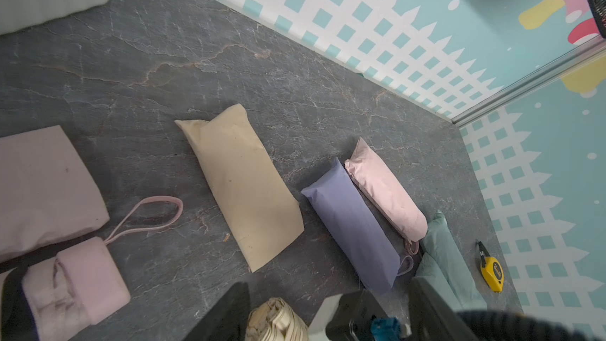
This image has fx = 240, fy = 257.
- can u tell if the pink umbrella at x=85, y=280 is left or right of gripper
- The answer is left.
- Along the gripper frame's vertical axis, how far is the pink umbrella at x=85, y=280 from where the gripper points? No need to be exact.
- The gripper should go 2 in down.
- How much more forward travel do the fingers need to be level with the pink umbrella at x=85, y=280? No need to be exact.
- 2 in.
